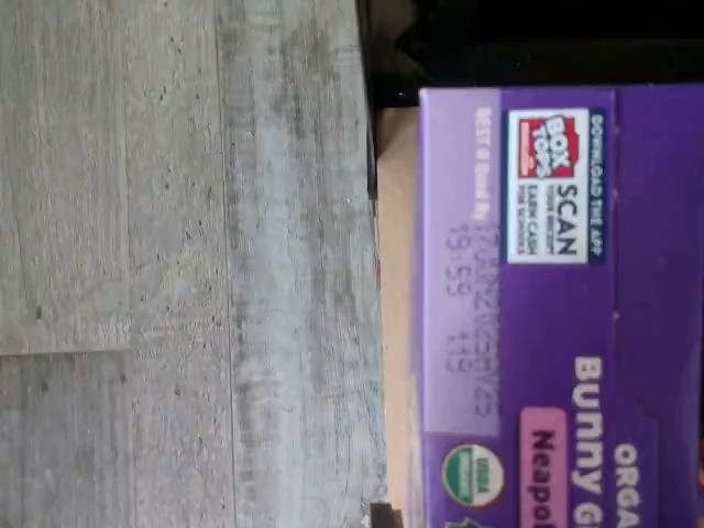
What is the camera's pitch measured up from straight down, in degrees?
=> 4
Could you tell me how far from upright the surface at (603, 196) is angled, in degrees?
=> 90
